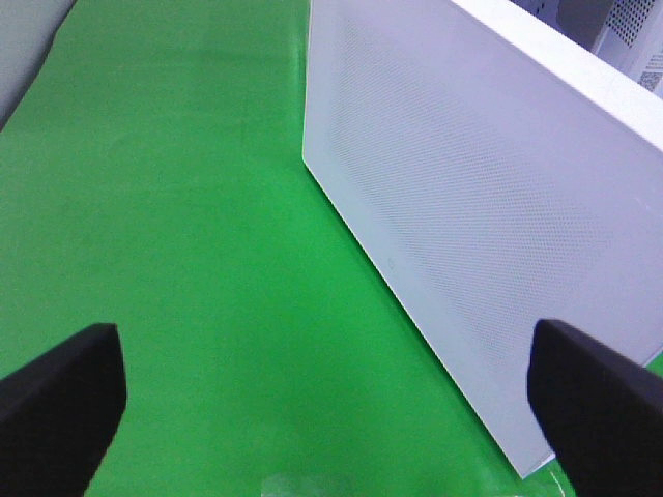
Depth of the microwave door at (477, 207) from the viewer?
Seen from the camera, the microwave door at (477, 207) lies at a depth of 28.6 centimeters.
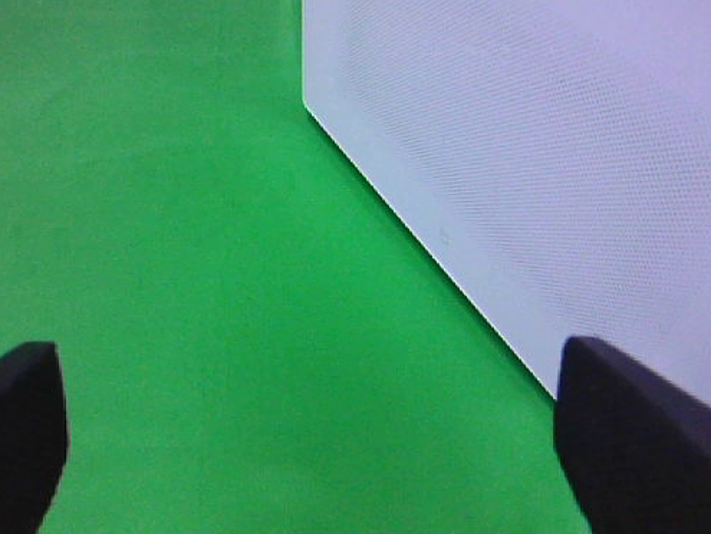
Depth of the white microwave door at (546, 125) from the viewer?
Seen from the camera, the white microwave door at (546, 125) lies at a depth of 27.5 centimeters.
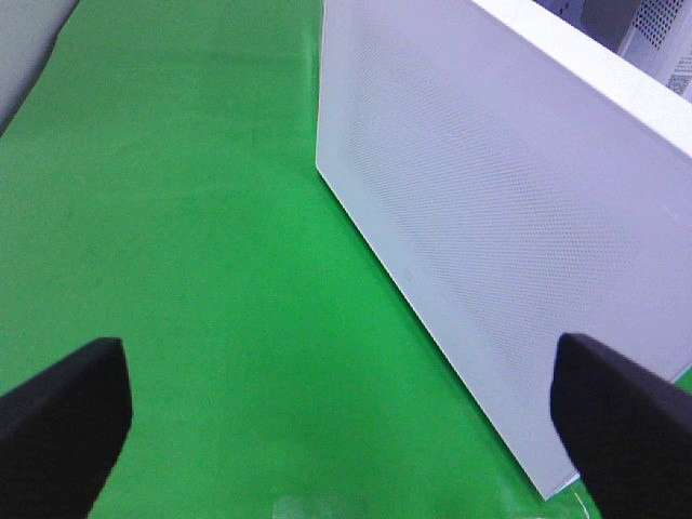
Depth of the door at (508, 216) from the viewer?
Seen from the camera, the door at (508, 216) lies at a depth of 27.9 centimeters.
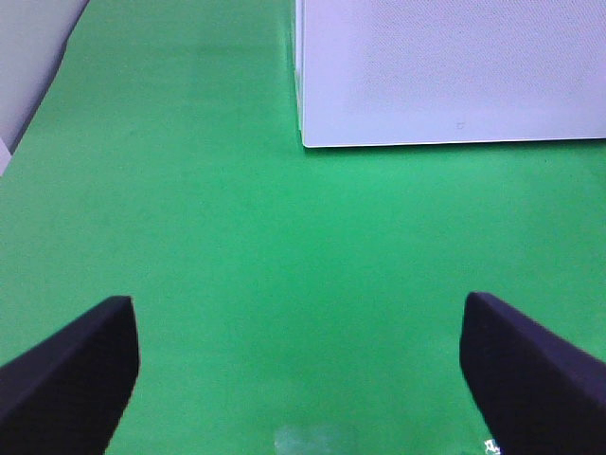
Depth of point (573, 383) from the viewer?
Seen from the camera, point (573, 383) lies at a depth of 7.8 centimeters.
